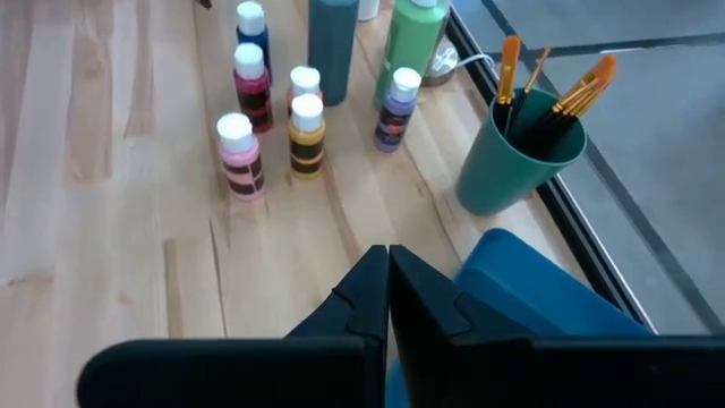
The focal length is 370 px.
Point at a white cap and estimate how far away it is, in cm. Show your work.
Pixel: (308, 102)
Edge pixels: (307, 94), (307, 132)
Size in pixels = 132 - 94 = 38 px
True size ≈ 3.2 cm
Distance = focal length · true size / size in pixels = 370 · 3.2 / 38 = 31.2 cm
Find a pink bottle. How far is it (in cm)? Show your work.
Pixel: (240, 143)
Edge pixels: (223, 159), (259, 153)
Size in pixels = √((259 - 223)² + (159 - 153)²) = 36 px
True size ≈ 3.0 cm
Distance = focal length · true size / size in pixels = 370 · 3.0 / 36 = 30.8 cm
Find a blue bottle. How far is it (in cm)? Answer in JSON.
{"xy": [253, 32], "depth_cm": 37.8}
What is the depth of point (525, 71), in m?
1.85
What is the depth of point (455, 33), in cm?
53.1
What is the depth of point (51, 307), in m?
0.30
